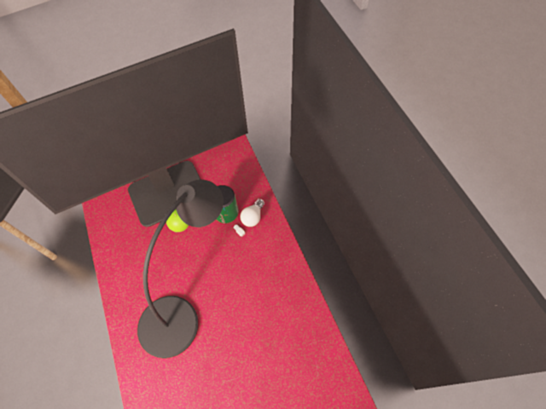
Checking: how far is the bulb seen at [252, 213] from my camera right now?
Answer:
Close to 43.8 inches.
How do the surface at [388, 46] and the monitor seen at [128, 129] compare, which is closer to the camera?
Answer:
Looks like the monitor seen at [128, 129].
Looking at this photo, what's the depth of the surface at [244, 73]?
Answer:
Looks like 100.5 inches.
Is the distance from the camera to the surface at [137, 336] smaller than the distance from the camera to the surface at [372, 355]? True or false?
Answer:
True
what is distance of the surface at [159, 331] to the camera
Answer:
Somewhere near 39.4 inches.
